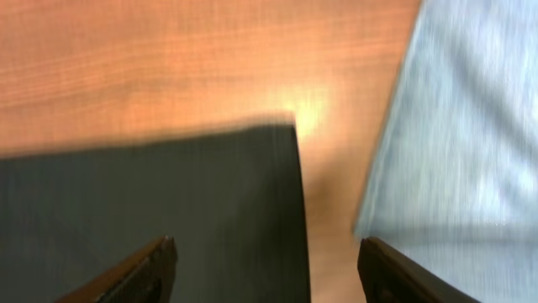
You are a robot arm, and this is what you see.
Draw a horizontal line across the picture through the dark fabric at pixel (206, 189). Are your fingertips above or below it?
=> Below.
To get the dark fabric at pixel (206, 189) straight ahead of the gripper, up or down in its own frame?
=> Down.
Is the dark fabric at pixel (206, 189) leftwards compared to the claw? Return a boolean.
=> True
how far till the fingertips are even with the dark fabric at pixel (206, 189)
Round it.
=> 11 cm.
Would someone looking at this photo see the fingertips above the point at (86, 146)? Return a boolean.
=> False.
